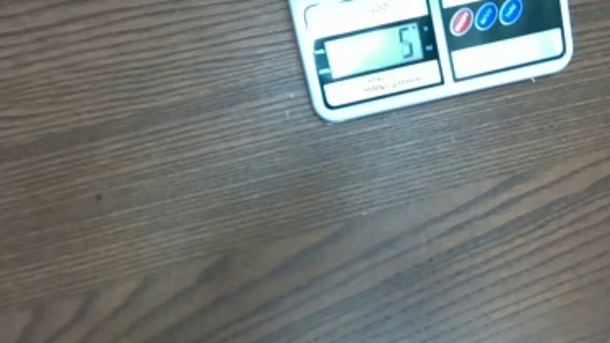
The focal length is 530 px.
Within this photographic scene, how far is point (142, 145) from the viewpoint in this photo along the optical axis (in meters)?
0.316

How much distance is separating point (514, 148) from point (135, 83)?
223 millimetres

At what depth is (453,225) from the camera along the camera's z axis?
311 millimetres

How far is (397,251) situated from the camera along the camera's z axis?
312mm

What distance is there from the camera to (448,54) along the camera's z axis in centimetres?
29.2

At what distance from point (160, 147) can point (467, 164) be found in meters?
0.179

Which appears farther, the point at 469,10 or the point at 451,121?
the point at 451,121

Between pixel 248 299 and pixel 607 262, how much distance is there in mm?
224

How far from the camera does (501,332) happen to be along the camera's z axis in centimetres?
31.1

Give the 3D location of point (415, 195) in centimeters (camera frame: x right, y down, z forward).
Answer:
(6.7, 1.5, 31.1)

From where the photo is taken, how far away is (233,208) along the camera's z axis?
315 millimetres

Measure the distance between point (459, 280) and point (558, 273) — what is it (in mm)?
64

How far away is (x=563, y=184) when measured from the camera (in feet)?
1.008

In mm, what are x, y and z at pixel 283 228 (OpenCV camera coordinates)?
(-12, 34, 314)

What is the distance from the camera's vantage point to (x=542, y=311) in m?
0.310

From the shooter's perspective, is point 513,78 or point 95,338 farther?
point 95,338

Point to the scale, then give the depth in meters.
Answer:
[505,59], 0.292 meters
